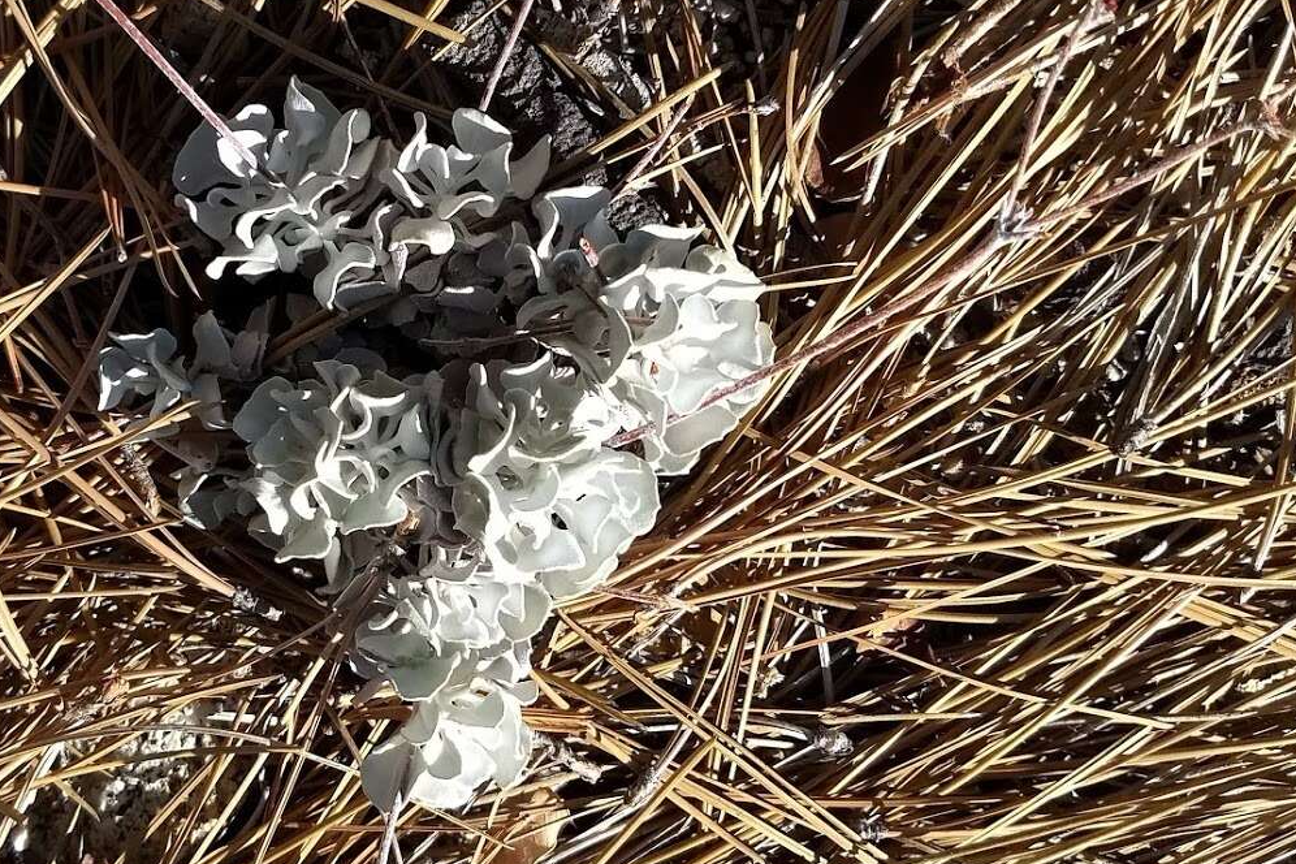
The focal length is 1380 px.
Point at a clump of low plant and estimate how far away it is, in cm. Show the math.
Position in the image: (441, 400)
Edge pixels: (297, 81), (522, 765)
Size in pixels = sqrt((522 - 297)^2 + (765 - 81)^2) = 720 px
Physical size: about 17.0 cm
Depth = focal length * physical size / size in pixels = 1380 * 17.0 / 720 = 32.6 cm
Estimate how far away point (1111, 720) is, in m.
0.384
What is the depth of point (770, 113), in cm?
35.9
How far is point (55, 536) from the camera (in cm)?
35.6
